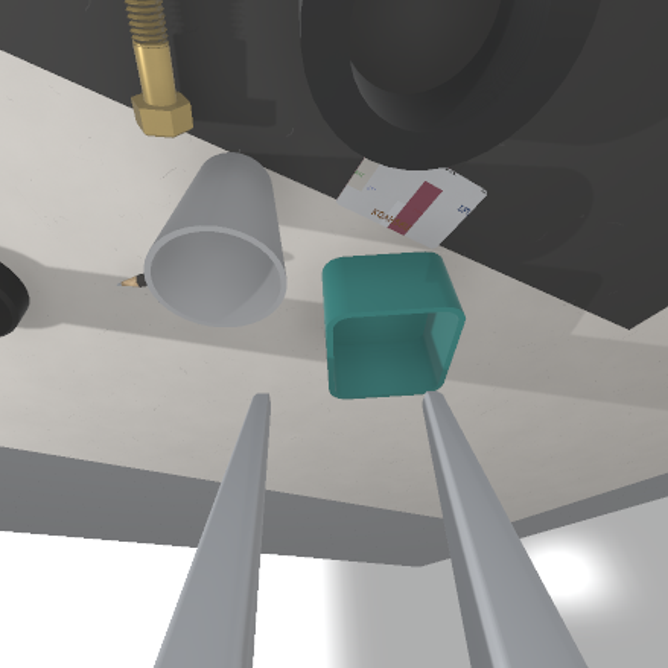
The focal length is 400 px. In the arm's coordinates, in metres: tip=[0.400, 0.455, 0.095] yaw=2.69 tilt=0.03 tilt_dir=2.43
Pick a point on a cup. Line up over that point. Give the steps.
Cup: pixel (221, 262)
Going straight down, the gripper lands at: (322, 161)
Offset right in the picture ≈ -0.062 m
Offset up in the picture ≈ -0.041 m
Picture right, in the arm's axes = (cos(yaw), sin(yaw)) = (cos(2.69), sin(2.69)) = (-0.900, 0.436)
Picture up, in the arm's axes = (-sin(yaw), cos(yaw)) = (-0.436, -0.900)
Move = offset right × picture right + offset up × picture up = -0.062 × (-0.900, 0.436) + (-0.041) × (-0.436, -0.900) = (0.074, 0.010) m
Goal = tip + move = (0.400, 0.455) + (0.074, 0.010) = (0.474, 0.465) m
Length of the move = √(0.074² + 0.010²) = 0.075 m
Lined up to begin with (within 0.02 m)? 0.075 ≥ 0.02, so no
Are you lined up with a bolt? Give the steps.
Bolt: pixel (151, 43)
Going straight down, the gripper lands at: (322, 161)
Offset right in the picture ≈ -0.077 m
Offset up in the picture ≈ 0.066 m
Picture right, in the arm's axes = (cos(yaw), sin(yaw)) = (cos(2.69), sin(2.69)) = (-0.900, 0.436)
Picture up, in the arm's axes = (-sin(yaw), cos(yaw)) = (-0.436, -0.900)
Move = offset right × picture right + offset up × picture up = -0.077 × (-0.900, 0.436) + 0.066 × (-0.436, -0.900) = (0.041, -0.093) m
Goal = tip + move = (0.400, 0.455) + (0.041, -0.093) = (0.441, 0.362) m
Length of the move = √(0.041² + (-0.093)²) = 0.102 m
Lined up (within 0.02 m)? 0.102 ≥ 0.02, so no
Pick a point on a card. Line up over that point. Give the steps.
Card: pixel (411, 200)
Going straight down, the gripper lands at: (322, 161)
Offset right in the picture ≈ 0.059 m
Offset up in the picture ≈ -0.028 m
Picture right, in the arm's axes = (cos(yaw), sin(yaw)) = (cos(2.69), sin(2.69)) = (-0.900, 0.436)
Picture up, in the arm's axes = (-sin(yaw), cos(yaw)) = (-0.436, -0.900)
Move = offset right × picture right + offset up × picture up = 0.059 × (-0.900, 0.436) + (-0.028) × (-0.436, -0.900) = (-0.041, 0.051) m
Goal = tip + move = (0.400, 0.455) + (-0.041, 0.051) = (0.359, 0.506) m
Length of the move = √((-0.041)² + 0.051²) = 0.065 m
Lined up to begin with (within 0.02 m)? 0.065 ≥ 0.02, so no
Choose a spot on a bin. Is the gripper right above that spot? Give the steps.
Bin: pixel (388, 340)
Going straight down, the gripper lands at: (322, 161)
Offset right in the picture ≈ 0.063 m
Offset up in the picture ≈ -0.176 m
Picture right, in the arm's axes = (cos(yaw), sin(yaw)) = (cos(2.69), sin(2.69)) = (-0.900, 0.436)
Picture up, in the arm's axes = (-sin(yaw), cos(yaw)) = (-0.436, -0.900)
Move = offset right × picture right + offset up × picture up = 0.063 × (-0.900, 0.436) + (-0.176) × (-0.436, -0.900) = (0.020, 0.186) m
Goal = tip + move = (0.400, 0.455) + (0.020, 0.186) = (0.420, 0.641) m
Length of the move = √(0.020² + 0.186²) = 0.187 m
Lined up (within 0.02 m)? 0.187 ≥ 0.02, so no
